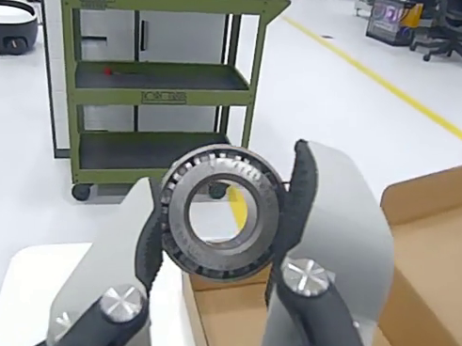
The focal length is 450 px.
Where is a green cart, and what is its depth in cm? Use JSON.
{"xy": [103, 156], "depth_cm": 173.4}
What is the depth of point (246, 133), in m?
1.647
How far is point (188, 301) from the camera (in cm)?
47.8
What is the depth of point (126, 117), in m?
1.901
